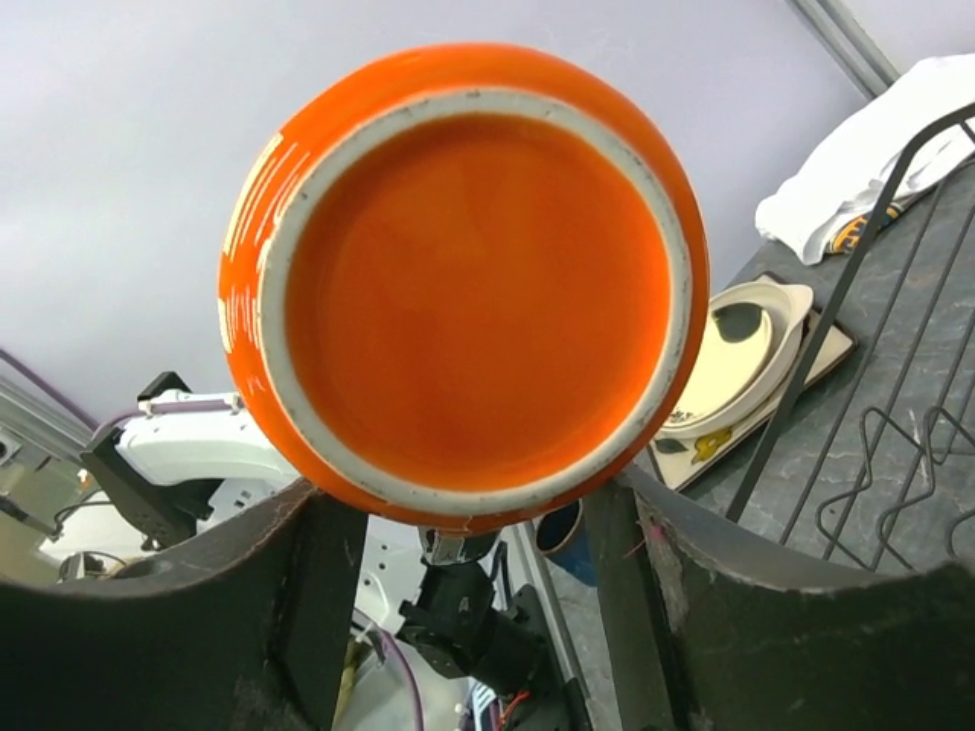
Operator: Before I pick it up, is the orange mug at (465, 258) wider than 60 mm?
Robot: yes
